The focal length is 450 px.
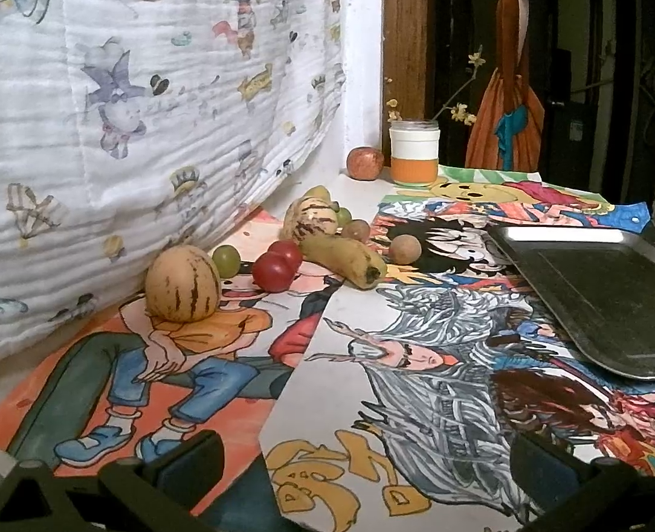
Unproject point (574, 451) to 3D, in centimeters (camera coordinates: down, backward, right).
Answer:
(7.8, -16.0, 10.6)

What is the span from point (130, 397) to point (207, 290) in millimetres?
97

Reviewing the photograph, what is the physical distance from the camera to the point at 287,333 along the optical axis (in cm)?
28.8

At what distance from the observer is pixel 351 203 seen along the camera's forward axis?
0.620 meters

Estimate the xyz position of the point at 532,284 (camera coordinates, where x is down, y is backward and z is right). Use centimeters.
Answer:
(1.1, -33.3, 16.3)

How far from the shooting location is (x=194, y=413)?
20.9 cm

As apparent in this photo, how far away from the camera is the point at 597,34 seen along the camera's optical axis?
6.671ft

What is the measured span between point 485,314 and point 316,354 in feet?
0.434

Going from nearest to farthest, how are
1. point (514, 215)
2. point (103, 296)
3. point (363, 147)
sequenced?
point (103, 296)
point (514, 215)
point (363, 147)

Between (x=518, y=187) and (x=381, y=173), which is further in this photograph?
(x=381, y=173)

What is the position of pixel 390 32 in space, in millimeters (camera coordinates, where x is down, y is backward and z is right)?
(-430, -737, 103)

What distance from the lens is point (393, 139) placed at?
2.403 ft

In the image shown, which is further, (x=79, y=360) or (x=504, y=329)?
(x=504, y=329)

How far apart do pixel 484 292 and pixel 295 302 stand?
0.490ft

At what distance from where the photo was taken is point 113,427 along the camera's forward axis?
195 millimetres

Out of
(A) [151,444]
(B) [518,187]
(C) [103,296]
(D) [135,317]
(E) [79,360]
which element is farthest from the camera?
(B) [518,187]

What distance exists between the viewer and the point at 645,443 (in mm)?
168

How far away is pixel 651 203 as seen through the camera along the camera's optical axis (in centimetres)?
154.3

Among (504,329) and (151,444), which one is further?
(504,329)

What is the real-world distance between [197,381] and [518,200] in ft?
1.919

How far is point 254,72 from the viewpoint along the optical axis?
0.394 metres

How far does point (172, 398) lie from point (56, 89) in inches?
7.12

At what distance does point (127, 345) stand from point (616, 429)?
0.284 m
